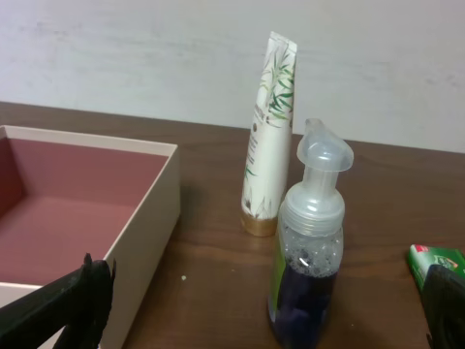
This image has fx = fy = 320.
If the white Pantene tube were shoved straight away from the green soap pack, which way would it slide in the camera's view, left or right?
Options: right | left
left
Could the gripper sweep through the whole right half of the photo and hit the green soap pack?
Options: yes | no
yes
